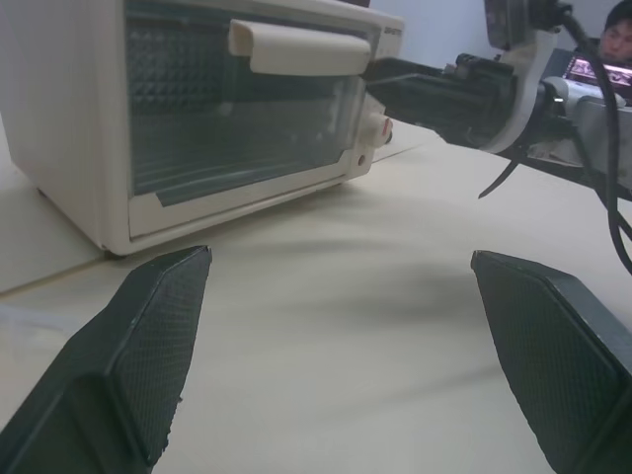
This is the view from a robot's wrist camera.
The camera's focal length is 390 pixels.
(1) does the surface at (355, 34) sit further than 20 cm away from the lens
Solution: Yes.
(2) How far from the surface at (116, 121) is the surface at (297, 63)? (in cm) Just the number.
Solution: 11.8
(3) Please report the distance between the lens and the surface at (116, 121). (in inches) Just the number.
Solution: 8.3
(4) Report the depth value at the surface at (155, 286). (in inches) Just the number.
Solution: 2.8
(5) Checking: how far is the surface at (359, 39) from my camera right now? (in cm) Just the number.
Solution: 31.3
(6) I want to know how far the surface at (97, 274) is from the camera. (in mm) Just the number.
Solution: 266
